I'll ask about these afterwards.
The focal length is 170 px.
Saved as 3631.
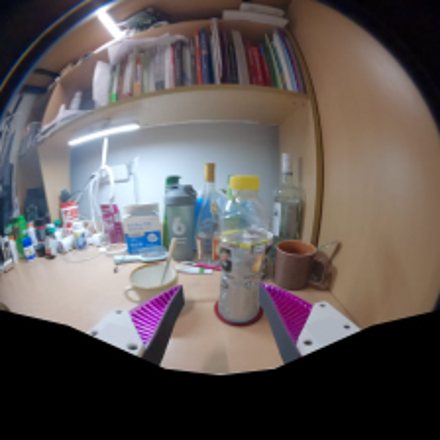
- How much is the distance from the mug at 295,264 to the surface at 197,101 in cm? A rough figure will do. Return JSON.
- {"answer_cm": 47}
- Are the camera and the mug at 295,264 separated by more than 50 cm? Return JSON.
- {"answer": false}
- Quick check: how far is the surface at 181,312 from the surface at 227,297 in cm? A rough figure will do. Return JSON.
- {"answer_cm": 10}
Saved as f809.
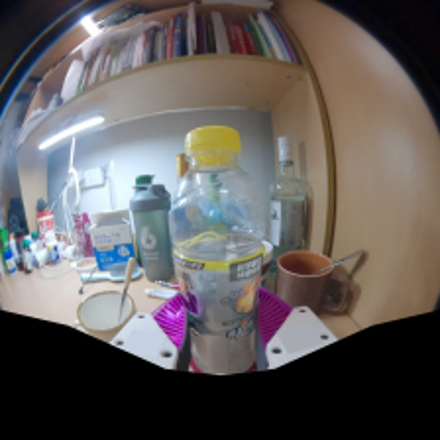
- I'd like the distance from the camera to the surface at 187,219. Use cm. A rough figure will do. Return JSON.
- {"answer_cm": 9}
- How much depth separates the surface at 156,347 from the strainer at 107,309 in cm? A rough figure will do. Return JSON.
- {"answer_cm": 13}
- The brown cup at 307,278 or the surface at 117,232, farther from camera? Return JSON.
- {"answer": "surface at 117,232"}
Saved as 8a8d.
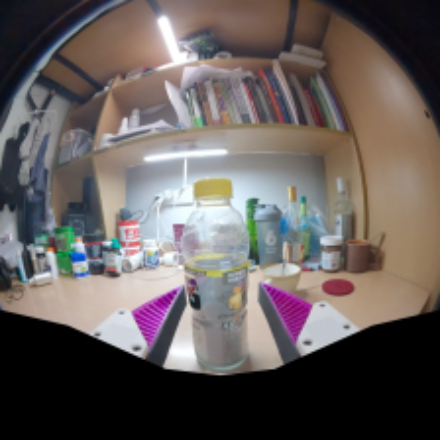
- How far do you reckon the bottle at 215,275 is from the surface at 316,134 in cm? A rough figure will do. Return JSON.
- {"answer_cm": 59}
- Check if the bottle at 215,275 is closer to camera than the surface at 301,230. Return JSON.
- {"answer": true}
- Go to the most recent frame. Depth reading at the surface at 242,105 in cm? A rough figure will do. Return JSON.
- {"answer_cm": 51}
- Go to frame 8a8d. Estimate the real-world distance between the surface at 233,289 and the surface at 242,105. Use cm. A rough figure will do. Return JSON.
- {"answer_cm": 60}
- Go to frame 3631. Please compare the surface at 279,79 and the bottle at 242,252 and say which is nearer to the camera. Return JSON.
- {"answer": "bottle at 242,252"}
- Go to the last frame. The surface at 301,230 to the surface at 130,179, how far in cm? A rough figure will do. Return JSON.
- {"answer_cm": 92}
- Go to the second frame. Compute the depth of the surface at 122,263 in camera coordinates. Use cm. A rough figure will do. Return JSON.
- {"answer_cm": 37}
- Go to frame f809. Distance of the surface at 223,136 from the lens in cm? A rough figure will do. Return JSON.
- {"answer_cm": 9}
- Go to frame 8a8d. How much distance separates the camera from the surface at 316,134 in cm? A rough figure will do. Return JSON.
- {"answer_cm": 48}
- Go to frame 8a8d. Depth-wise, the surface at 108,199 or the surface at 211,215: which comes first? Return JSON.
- {"answer": "surface at 211,215"}
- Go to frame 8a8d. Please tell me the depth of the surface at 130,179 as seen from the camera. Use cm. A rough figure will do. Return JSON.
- {"answer_cm": 89}
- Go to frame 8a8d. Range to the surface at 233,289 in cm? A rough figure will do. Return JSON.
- {"answer_cm": 15}
